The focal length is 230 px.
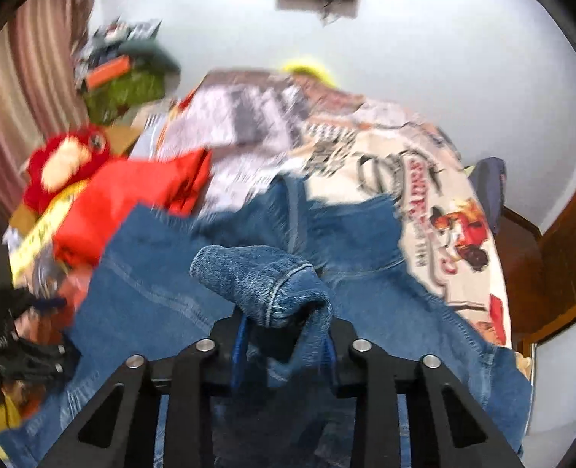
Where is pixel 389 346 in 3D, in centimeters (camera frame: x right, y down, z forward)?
(10.1, 11.0, 19.8)

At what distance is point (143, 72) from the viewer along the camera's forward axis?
100.7cm

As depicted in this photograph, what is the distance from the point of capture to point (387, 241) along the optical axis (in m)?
0.24

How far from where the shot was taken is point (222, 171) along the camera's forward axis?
37.7 centimetres

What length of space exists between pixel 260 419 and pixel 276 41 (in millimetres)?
1438

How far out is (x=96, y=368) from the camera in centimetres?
13.6

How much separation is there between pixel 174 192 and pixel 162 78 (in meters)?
1.55

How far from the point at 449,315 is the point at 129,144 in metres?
0.87

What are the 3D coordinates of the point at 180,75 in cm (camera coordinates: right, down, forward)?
(-71.1, -108.2, 120.3)

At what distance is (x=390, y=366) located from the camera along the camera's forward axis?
0.201ft

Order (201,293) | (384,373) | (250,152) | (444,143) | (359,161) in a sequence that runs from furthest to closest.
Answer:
(444,143) → (250,152) → (359,161) → (201,293) → (384,373)

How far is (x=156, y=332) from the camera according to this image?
0.17m

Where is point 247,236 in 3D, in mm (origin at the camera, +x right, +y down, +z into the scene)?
(-37, 3, 216)

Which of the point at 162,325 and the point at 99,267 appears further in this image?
the point at 99,267

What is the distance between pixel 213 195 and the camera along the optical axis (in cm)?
35.3

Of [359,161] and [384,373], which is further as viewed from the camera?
[359,161]

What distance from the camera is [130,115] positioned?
0.79 meters

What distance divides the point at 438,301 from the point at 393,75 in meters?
1.20

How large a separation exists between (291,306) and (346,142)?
0.41 meters

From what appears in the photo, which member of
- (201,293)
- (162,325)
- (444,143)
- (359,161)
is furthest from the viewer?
(444,143)

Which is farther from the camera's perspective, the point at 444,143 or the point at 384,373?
the point at 444,143

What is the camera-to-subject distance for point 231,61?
42.98 inches

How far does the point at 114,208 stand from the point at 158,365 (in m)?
0.33
